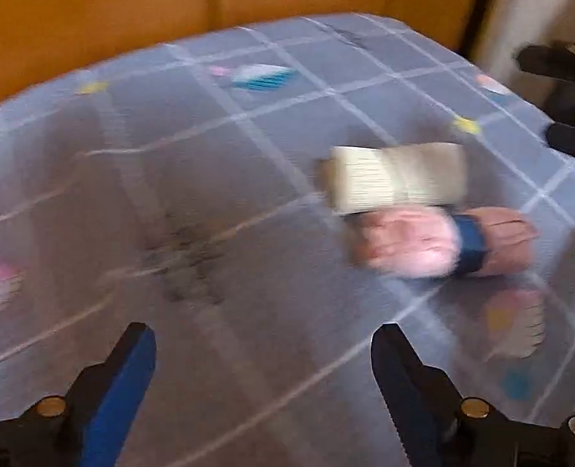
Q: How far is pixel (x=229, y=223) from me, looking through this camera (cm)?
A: 25.1 cm.
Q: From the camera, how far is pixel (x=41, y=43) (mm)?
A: 314 mm.
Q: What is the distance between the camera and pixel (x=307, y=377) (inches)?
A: 7.6 in.
